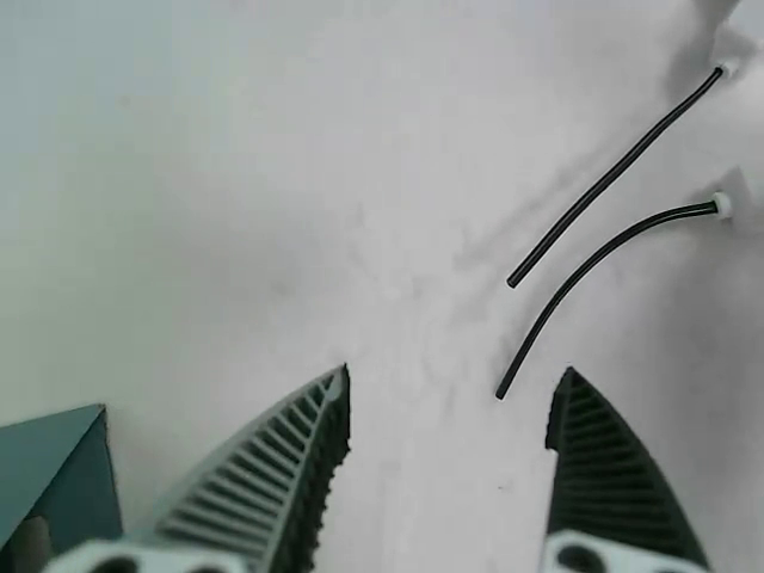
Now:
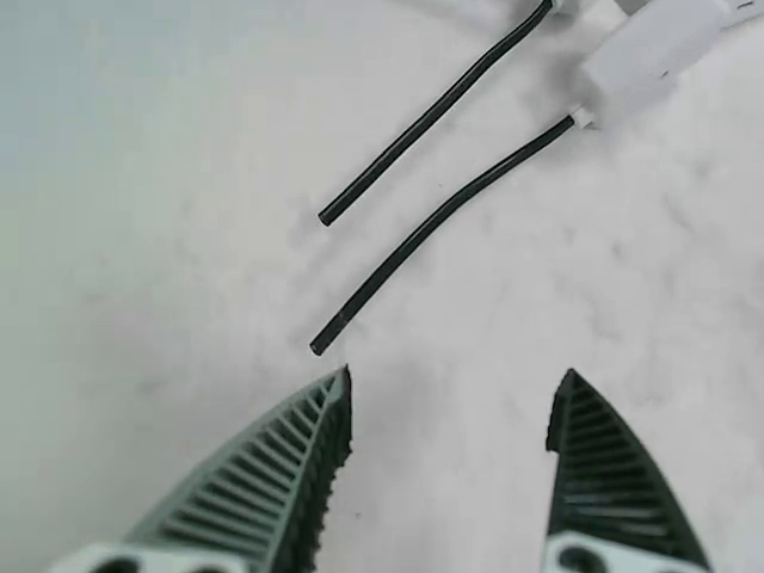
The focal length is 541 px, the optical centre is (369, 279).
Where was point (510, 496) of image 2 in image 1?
hidden
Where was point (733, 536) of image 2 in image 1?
[733, 527]
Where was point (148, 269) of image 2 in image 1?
[334, 283]
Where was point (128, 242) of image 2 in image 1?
[317, 258]
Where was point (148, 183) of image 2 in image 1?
[332, 207]
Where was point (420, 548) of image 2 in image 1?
[528, 509]
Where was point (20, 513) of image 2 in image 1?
hidden
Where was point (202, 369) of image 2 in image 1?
[378, 368]
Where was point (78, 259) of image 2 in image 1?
[276, 266]
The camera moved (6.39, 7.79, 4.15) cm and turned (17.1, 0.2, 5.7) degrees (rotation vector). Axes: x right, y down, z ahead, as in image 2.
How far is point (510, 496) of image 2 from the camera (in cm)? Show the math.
Match in image 1: hidden, so can't triangulate
Depth ~ 15.0 cm
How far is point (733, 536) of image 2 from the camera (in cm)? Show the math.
Match in image 1: (733, 527)
Lens distortion: small
With the camera's turn undone = (733, 527) rotated by (-17.1, -0.2, -5.7) degrees = (840, 710)
Shift in y = 710 - 536 = 174 px
Pixels from centre = 710 - 279 = 431 px
Depth = (focal length * move down - pixels from centre * move ahead) / shift = (541 * 7.79 - 431 * 4.15) / 174 = (4214.39 - 1788.65) / 174 = 2425.74 / 174 = 13.9 cm
